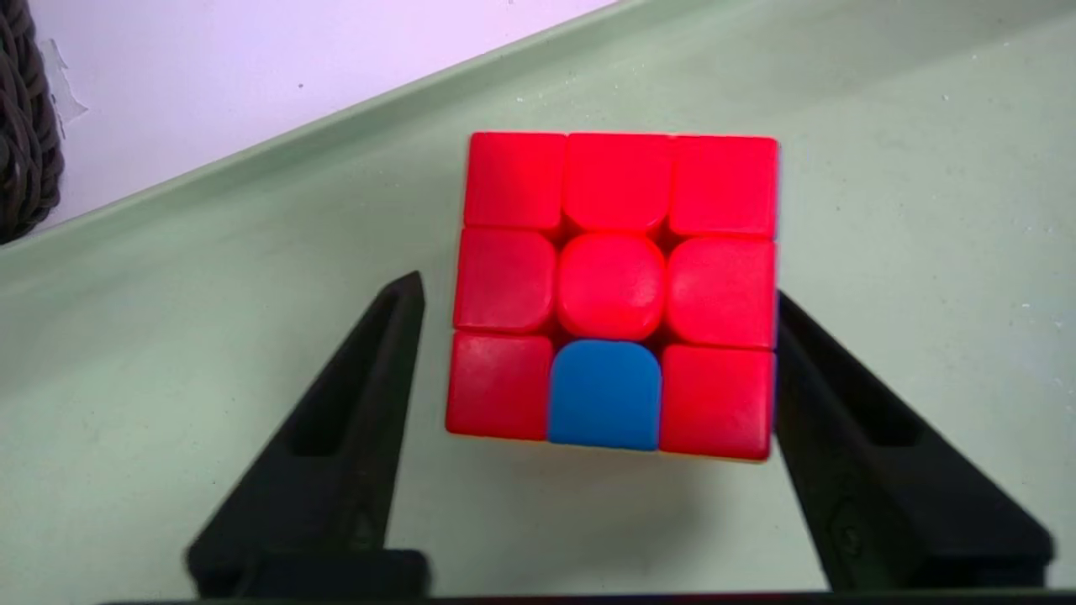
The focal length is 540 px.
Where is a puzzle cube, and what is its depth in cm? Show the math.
Location: (612, 286)
Endpoints: (457, 278), (776, 300)
Apparent size = √((776 − 457)² + (300 − 278)²) = 320 px
Real size ≈ 5.6 cm
Distance from the camera = focal length × real size ÷ apparent size = 540 × 5.6 ÷ 320 = 9.4 cm
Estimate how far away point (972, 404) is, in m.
0.135
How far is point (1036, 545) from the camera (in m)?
0.062
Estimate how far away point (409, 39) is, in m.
0.171
